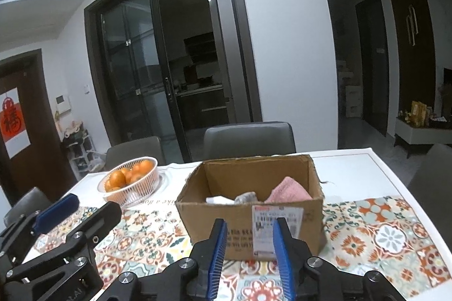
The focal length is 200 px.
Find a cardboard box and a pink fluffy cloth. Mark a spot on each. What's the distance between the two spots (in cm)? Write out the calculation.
Cardboard box: pixel (226, 177), depth ≈ 44.8 cm
Pink fluffy cloth: pixel (289, 191), depth ≈ 36.1 cm
Offset across the image ≈ 12.3 cm
Depth offset = 44.8 - 36.1 = 8.7 cm
Total distance = sqrt(offset across the image^2 + depth offset^2) = sqrt(12.3^2 + 8.7^2) = 15.1 cm
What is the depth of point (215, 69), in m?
3.429
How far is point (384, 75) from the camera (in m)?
2.200
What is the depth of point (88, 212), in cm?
59.0
